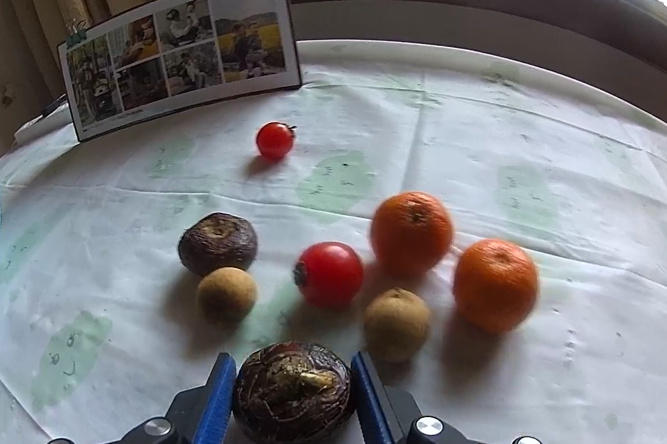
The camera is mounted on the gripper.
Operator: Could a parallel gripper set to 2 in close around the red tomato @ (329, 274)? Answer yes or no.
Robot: yes
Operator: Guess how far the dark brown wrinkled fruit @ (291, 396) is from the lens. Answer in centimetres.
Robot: Depth: 9.7 cm.
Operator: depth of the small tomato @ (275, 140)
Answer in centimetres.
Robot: Roughly 22.7 cm.
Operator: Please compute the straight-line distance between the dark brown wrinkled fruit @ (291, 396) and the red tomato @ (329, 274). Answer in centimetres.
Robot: That's roughly 5.7 cm.
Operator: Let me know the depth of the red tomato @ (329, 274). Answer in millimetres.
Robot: Roughly 139 mm.
